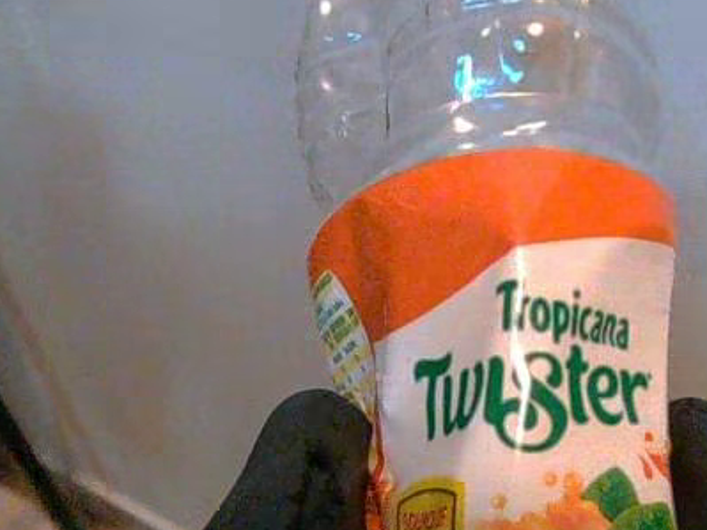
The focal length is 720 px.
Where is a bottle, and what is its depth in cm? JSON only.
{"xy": [491, 257], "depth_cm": 7.7}
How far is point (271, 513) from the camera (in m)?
0.07
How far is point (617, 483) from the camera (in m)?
0.07
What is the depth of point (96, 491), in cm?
81.7
